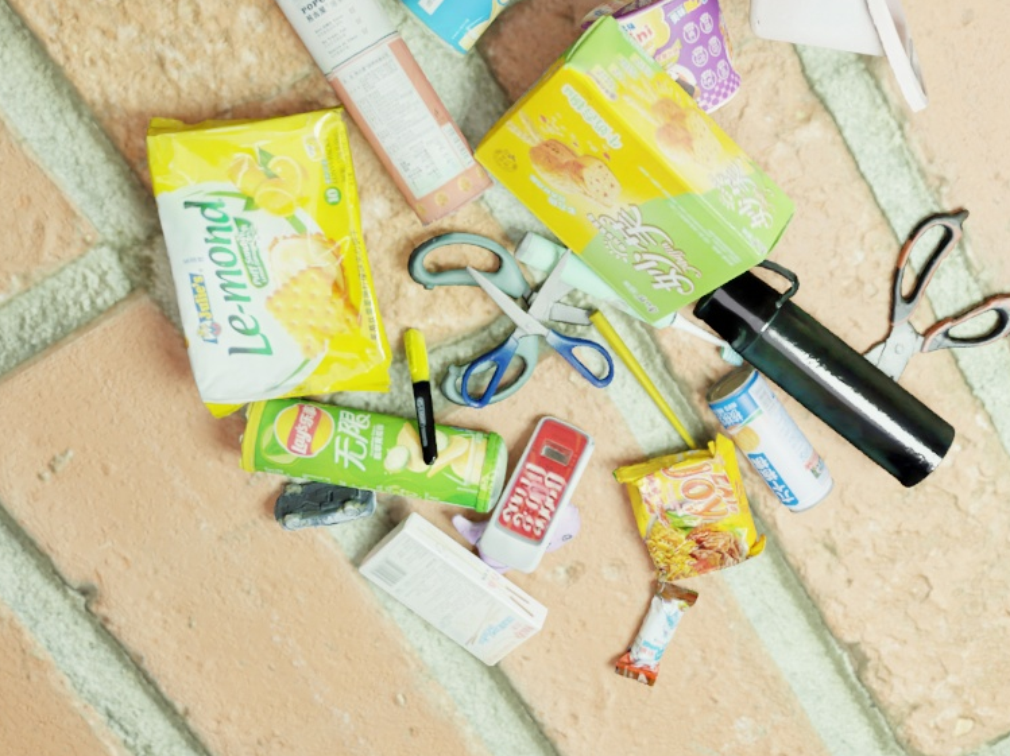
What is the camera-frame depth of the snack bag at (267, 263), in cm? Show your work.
Edge pixels: (242, 121), (295, 395)
Actual size across the line of sight ≈ 22.7 cm
Apparent size = √((295 - 242)² + (395 - 121)²) = 279 px
Focal length ≈ 1240 px
Distance from the camera = focal length × actual size / apparent size = 1240 × 22.7 / 279 = 100.9 cm
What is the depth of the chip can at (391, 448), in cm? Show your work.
Edge pixels: (245, 428), (506, 475)
Actual size across the line of sight ≈ 23.0 cm
Apparent size = √((506 - 245)² + (475 - 428)²) = 265 px
Distance from the camera = focal length × actual size / apparent size = 1240 × 23.0 / 265 = 107.6 cm
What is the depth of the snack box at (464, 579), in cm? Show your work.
Edge pixels: (383, 539), (524, 642)
Actual size across the line of sight ≈ 15.9 cm
Apparent size = √((524 - 383)² + (642 - 539)²) = 175 px
Distance from the camera = focal length × actual size / apparent size = 1240 × 15.9 / 175 = 112.7 cm
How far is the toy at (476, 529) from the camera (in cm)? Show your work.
Edge pixels: (455, 529), (581, 517)
Actual size across the line of sight ≈ 11.4 cm
Apparent size = √((581 - 455)² + (529 - 517)²) = 127 px
Distance from the camera = focal length × actual size / apparent size = 1240 × 11.4 / 127 = 111.3 cm
